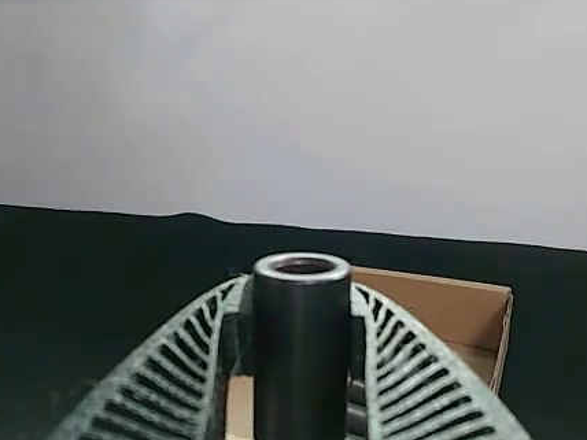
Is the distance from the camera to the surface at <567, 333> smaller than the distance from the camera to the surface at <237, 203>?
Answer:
Yes
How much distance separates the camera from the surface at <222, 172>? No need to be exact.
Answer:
About 556 mm
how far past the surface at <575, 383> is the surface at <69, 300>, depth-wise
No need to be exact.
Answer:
About 144 mm
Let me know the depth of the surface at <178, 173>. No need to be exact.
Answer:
About 572 mm
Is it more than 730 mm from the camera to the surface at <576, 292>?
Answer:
No
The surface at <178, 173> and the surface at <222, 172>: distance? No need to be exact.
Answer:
About 45 mm
